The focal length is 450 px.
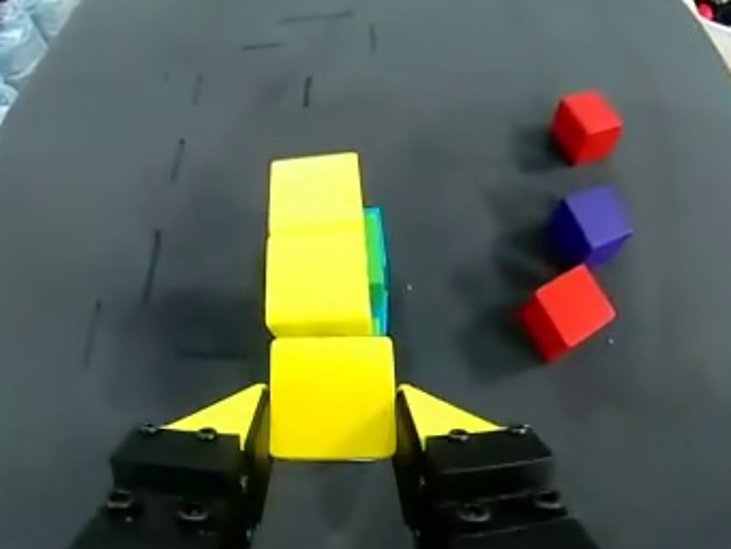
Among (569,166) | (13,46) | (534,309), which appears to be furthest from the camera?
(13,46)

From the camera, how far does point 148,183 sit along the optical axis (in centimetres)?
26.2

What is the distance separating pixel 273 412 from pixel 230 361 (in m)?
0.116

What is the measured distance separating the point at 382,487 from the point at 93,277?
0.200 meters

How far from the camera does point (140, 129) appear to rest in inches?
11.11

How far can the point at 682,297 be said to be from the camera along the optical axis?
214 mm

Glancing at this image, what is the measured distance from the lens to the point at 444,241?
23.7 cm

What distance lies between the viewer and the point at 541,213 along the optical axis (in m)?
0.240

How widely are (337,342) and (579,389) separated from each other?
0.144 metres

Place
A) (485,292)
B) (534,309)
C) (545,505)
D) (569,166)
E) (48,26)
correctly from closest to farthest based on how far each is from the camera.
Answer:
1. (545,505)
2. (534,309)
3. (485,292)
4. (569,166)
5. (48,26)

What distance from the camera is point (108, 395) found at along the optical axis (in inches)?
8.18

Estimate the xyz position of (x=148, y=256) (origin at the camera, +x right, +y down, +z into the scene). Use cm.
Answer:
(-12.5, -0.8, 24.1)

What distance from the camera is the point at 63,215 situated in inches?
10.08

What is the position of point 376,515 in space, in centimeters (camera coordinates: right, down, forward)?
(0.7, 11.0, 18.4)

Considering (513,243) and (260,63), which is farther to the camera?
(260,63)

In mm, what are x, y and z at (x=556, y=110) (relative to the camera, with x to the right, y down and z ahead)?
(119, -96, 245)

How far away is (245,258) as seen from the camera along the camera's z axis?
0.781 feet

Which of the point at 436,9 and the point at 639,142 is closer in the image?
the point at 639,142

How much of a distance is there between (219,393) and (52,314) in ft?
0.406

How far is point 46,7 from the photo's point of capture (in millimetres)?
1140

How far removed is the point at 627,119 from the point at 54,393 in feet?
1.331

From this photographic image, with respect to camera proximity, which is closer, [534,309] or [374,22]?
[534,309]

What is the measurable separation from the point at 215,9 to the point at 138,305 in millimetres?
279
